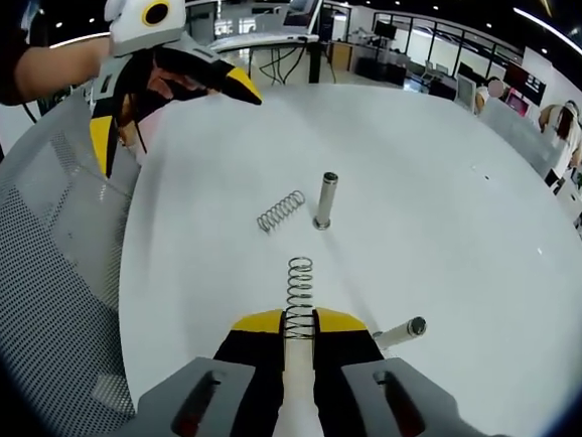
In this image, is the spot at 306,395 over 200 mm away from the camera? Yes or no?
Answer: No
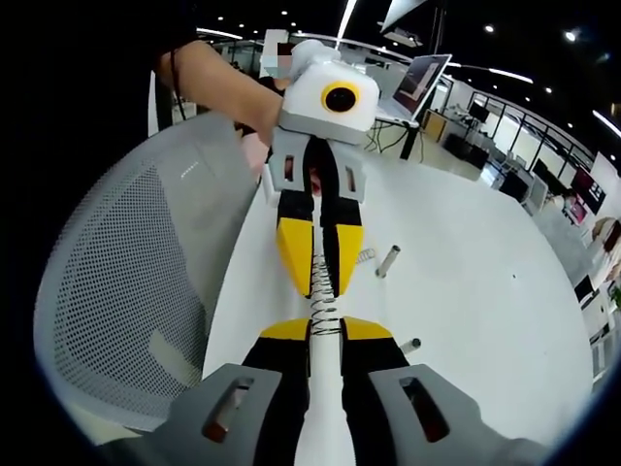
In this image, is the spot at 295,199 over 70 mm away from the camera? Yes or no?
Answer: Yes
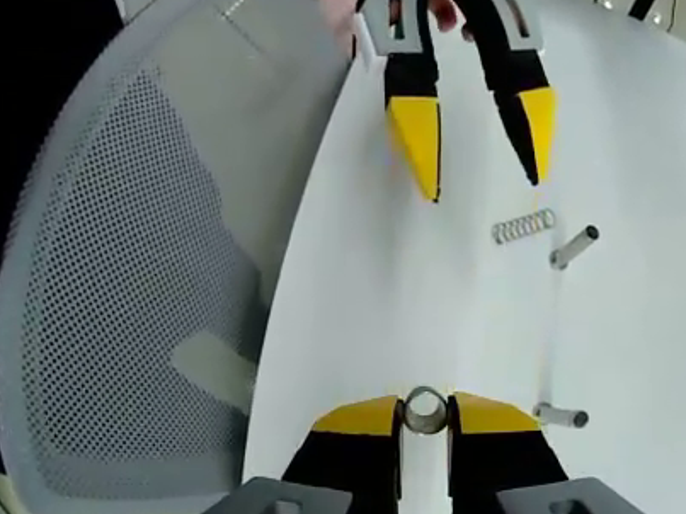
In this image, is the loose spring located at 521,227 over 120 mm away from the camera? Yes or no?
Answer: Yes
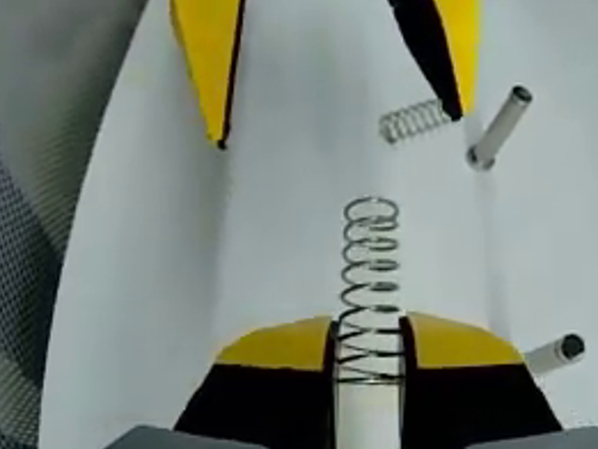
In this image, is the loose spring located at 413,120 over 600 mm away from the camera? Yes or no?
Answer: No
